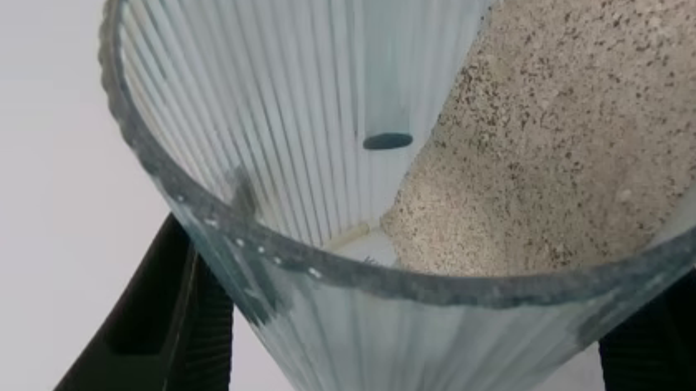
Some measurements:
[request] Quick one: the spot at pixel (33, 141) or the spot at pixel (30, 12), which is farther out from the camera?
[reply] spot at pixel (33, 141)
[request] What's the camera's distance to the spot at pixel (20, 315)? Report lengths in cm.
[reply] 48.8
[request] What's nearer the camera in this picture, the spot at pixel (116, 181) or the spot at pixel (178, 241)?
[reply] spot at pixel (178, 241)
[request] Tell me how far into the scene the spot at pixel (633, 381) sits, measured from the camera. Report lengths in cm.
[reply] 8.9
